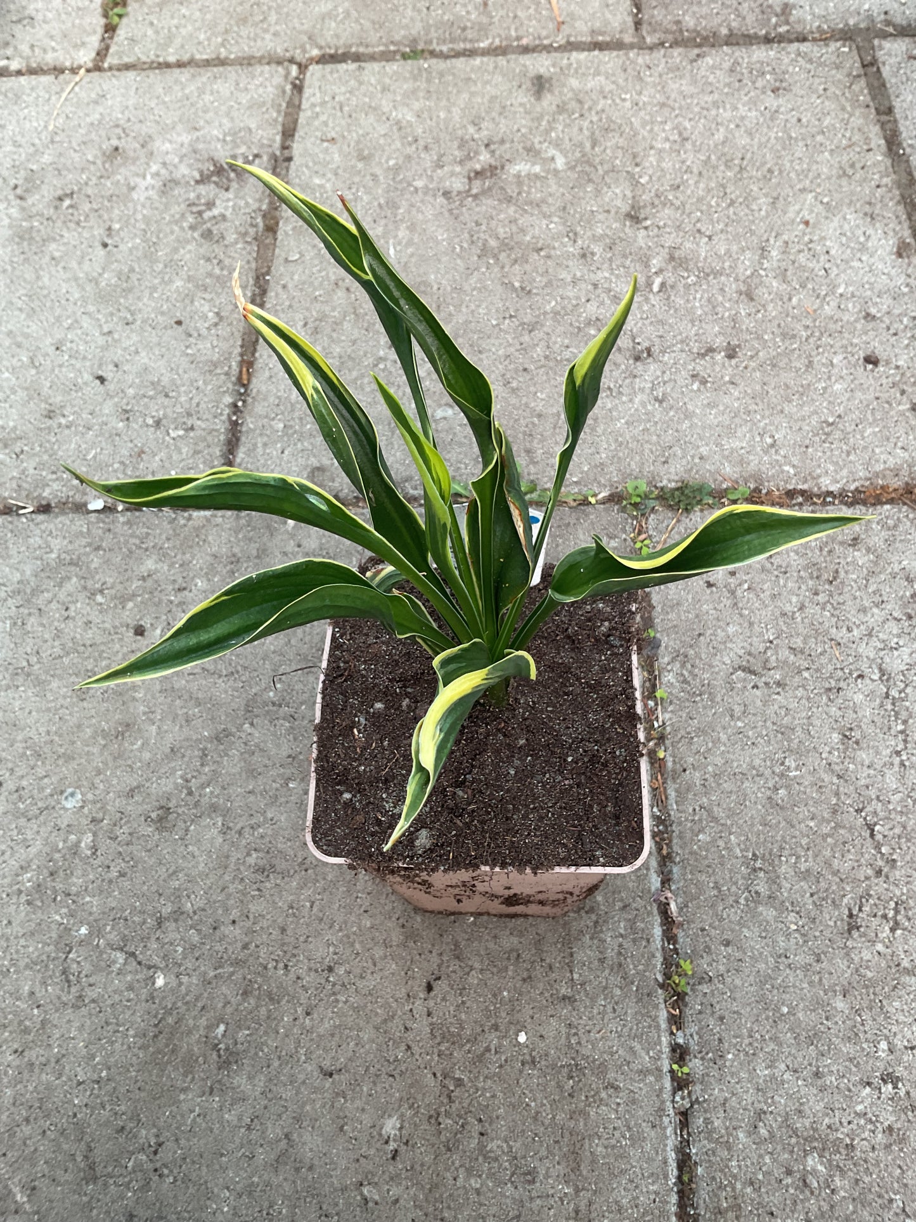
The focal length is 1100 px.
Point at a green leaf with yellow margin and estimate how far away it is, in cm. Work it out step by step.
Pixel: (274, 615)
Edges: (80, 685), (420, 604)
Size in the image = √((420 - 80)² + (685 - 604)²) = 350 px
Actual size ≈ 10.4 cm
Depth = focal length × actual size / size in the image = 1100 × 10.4 / 350 = 32.7 cm
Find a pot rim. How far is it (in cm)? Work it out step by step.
Pixel: (494, 867)
Edges: (310, 769), (650, 801)
Size in the image = √((650 - 310)² + (801 - 769)²) = 342 px
Actual size ≈ 13.4 cm
Depth = focal length × actual size / size in the image = 1100 × 13.4 / 342 = 43.1 cm
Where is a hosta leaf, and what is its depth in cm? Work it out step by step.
Pixel: (283, 507)
Edges: (64, 467), (470, 632)
Size in the image = √((470 - 64)² + (632 - 467)²) = 438 px
Actual size ≈ 13.3 cm
Depth = focal length × actual size / size in the image = 1100 × 13.3 / 438 = 33.4 cm
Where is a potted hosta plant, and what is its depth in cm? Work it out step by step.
Pixel: (453, 624)
Edges: (264, 172), (563, 905)
Size in the image = √((563 - 264)² + (905 - 172)²) = 792 px
Actual size ≈ 30.3 cm
Depth = focal length × actual size / size in the image = 1100 × 30.3 / 792 = 42.1 cm
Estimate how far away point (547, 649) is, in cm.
46.7
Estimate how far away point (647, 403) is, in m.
0.65
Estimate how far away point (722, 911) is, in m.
0.53
